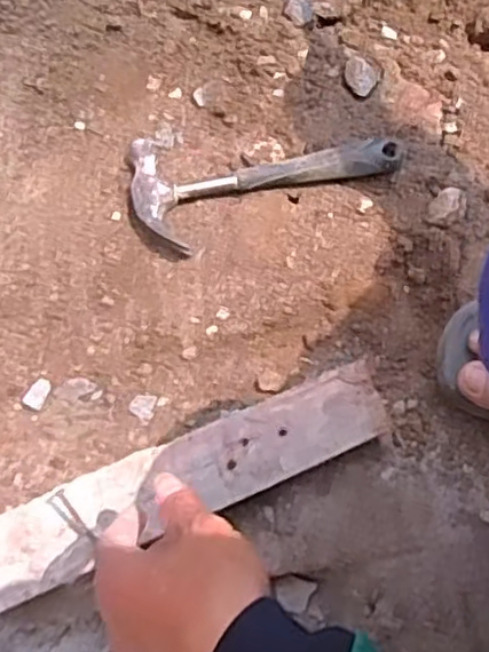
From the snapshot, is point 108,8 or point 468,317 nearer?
point 468,317

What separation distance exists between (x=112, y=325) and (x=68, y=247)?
0.270 ft

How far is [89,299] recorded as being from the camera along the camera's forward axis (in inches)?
25.57

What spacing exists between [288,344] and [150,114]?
0.26 metres

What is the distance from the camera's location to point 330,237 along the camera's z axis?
2.125 ft

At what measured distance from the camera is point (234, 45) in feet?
2.26

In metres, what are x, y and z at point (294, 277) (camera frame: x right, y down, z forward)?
(0.045, -0.044, 0.637)

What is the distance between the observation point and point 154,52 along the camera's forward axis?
2.258 ft

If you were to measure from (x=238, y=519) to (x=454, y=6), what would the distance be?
54.1 centimetres

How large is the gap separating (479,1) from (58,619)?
67.6 centimetres

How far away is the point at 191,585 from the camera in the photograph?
1.220 ft

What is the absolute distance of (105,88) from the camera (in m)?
0.69

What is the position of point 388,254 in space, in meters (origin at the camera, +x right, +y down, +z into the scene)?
(0.130, -0.065, 0.646)

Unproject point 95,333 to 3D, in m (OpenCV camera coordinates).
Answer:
(-0.122, 0.001, 0.648)

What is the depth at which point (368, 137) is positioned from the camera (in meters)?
0.68

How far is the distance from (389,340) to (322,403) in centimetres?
11.6

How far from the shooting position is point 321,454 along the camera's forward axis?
1.830 feet

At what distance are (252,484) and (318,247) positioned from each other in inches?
8.15

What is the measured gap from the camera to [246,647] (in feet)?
1.12

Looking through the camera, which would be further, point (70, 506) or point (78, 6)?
point (78, 6)

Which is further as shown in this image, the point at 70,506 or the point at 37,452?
the point at 37,452
